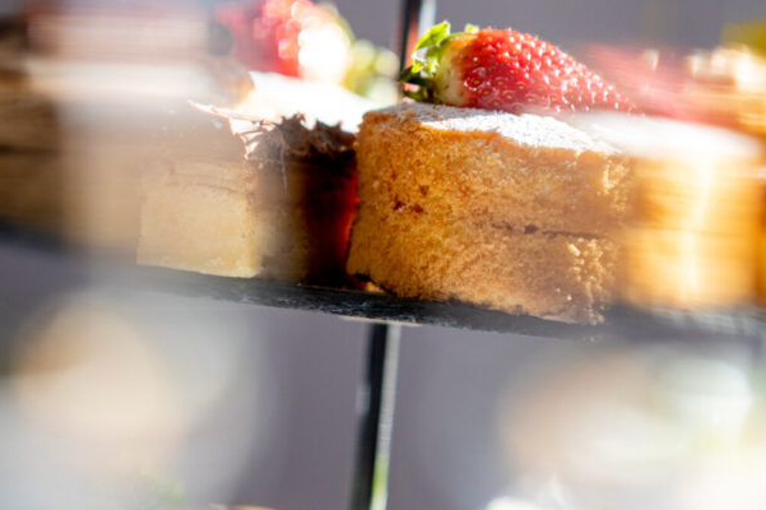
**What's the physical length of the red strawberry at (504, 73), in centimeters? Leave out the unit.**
5.1

